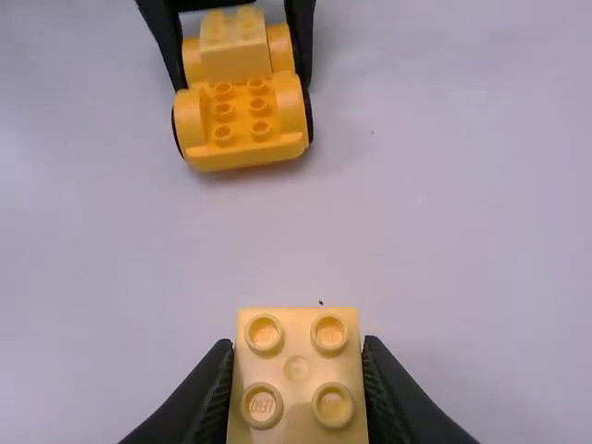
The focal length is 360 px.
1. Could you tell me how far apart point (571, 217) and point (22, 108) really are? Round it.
30 centimetres
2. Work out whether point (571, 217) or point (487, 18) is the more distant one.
That would be point (487, 18).
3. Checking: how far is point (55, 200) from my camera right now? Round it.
17 centimetres.
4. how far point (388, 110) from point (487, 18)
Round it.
approx 12 centimetres
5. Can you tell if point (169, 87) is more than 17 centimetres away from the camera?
yep
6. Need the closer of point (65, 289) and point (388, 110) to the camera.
Looks like point (65, 289).
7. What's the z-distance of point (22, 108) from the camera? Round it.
Somewhere near 22 centimetres.
